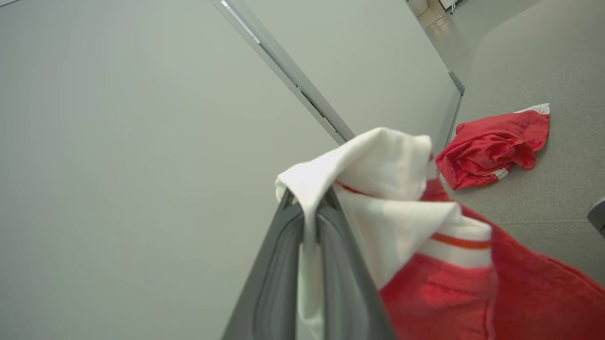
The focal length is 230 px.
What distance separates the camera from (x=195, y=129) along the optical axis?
1.664 feet

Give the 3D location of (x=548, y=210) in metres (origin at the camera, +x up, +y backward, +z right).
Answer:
(-0.085, -0.375, 0.424)

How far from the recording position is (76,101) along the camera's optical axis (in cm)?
39.1

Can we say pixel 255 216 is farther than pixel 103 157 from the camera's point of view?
Yes

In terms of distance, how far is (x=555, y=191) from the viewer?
14.90 inches

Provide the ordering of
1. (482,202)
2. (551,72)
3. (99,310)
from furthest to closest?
(551,72), (482,202), (99,310)

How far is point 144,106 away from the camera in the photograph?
45.6 cm

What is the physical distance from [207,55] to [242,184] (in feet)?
1.07

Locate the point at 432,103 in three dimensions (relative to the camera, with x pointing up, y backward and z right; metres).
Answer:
(0.299, -1.173, 0.665)

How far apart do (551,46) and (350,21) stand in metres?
0.65

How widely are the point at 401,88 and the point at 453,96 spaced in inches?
21.08

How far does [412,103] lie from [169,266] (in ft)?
3.62

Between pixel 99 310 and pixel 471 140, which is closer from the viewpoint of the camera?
pixel 99 310

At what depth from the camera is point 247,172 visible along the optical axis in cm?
56.4

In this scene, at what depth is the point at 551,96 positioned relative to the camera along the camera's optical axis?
0.51 m

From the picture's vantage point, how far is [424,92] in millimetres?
1146

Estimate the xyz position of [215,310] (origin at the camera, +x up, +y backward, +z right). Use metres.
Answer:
(-0.311, -0.466, -0.184)

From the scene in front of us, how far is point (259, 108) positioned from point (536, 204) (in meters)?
0.62

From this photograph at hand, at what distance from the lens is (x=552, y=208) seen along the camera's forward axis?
1.223 feet

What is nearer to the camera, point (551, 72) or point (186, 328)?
point (186, 328)

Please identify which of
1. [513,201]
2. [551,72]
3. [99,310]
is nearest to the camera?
[99,310]

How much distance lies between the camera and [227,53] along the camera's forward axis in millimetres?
585

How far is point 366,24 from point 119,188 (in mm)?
1047
